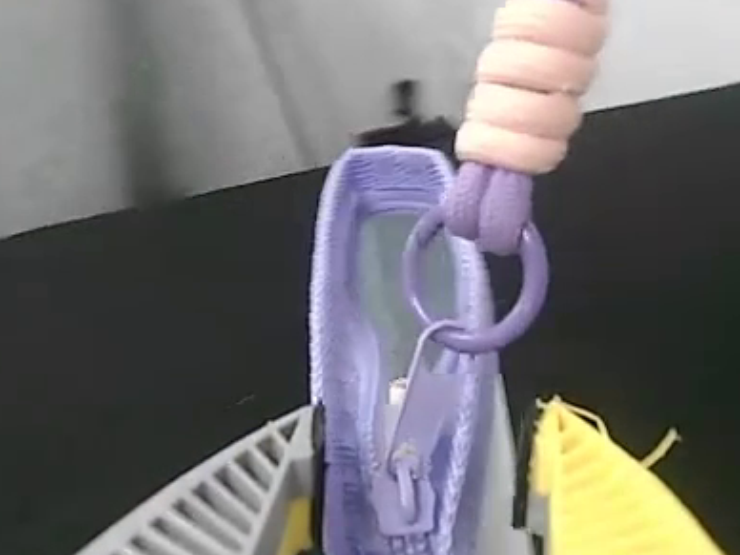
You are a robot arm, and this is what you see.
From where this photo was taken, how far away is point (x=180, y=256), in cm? It's roughly 58.1 cm from the lens.
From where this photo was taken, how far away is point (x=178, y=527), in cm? It's roughly 9.9 cm from the lens.
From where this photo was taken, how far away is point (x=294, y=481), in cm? It's roughly 11.5 cm from the lens.
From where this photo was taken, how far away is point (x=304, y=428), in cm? It's roughly 12.2 cm from the lens.
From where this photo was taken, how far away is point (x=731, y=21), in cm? It's roughly 115.1 cm from the lens.
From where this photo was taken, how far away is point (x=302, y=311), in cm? It's roughly 53.0 cm from the lens.
